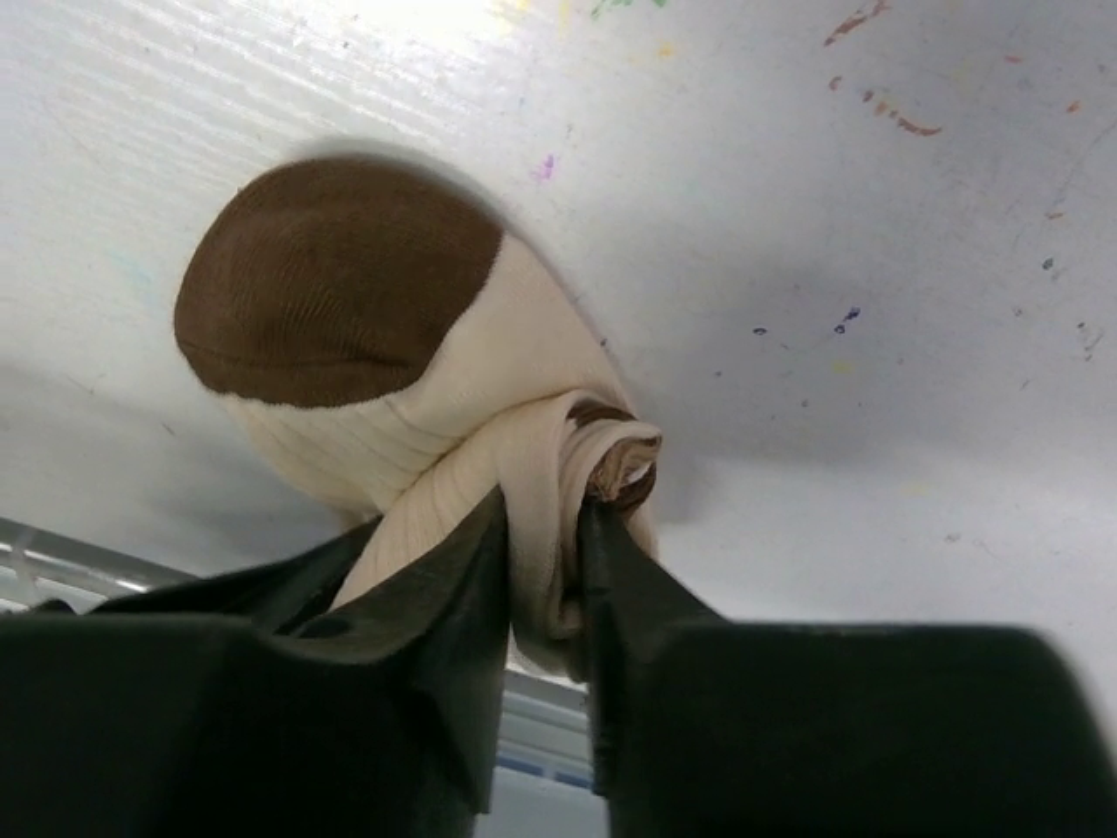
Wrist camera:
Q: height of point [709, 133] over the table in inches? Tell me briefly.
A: Its height is 0.0 inches.
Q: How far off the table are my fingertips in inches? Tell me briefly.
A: The tips are 0.7 inches up.
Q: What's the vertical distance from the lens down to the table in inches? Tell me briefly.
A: The camera is at 4.4 inches.
